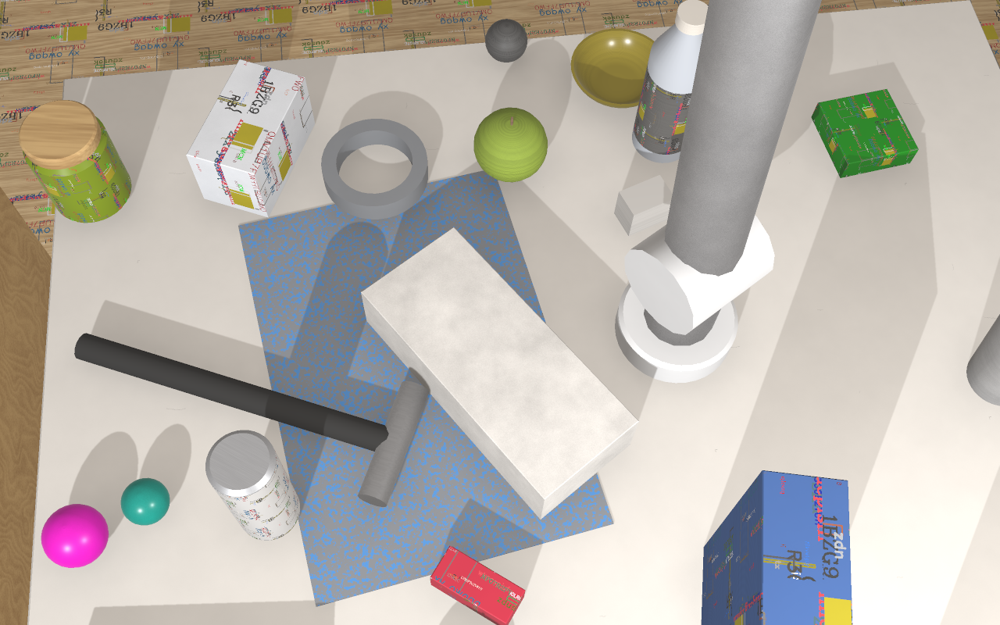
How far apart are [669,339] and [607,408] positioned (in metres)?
0.099

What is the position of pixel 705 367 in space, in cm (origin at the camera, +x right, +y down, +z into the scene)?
(18.5, 5.0, 95.8)

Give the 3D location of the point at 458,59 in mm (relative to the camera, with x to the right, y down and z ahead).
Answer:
(-44, -274, 1150)

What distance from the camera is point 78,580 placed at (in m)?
0.891

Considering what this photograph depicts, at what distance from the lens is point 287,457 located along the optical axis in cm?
94.2

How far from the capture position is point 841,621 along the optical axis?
0.683 m

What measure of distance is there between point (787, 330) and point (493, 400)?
0.998ft

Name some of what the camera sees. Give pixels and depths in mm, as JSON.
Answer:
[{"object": "bowl", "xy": [612, 66], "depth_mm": 1145}, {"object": "box", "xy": [477, 587], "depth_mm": 866}]

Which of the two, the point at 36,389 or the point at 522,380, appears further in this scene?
the point at 36,389

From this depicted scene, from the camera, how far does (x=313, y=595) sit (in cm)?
88.9

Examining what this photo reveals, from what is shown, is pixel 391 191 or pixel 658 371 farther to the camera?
pixel 391 191

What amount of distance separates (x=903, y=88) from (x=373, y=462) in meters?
0.698

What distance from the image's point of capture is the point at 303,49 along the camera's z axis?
2.037 m

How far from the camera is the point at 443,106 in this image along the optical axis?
1121 mm

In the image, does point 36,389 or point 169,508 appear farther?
point 36,389

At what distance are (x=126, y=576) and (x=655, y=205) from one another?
58.2cm

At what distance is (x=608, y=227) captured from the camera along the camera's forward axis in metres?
1.058

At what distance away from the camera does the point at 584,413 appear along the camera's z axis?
35.51 inches
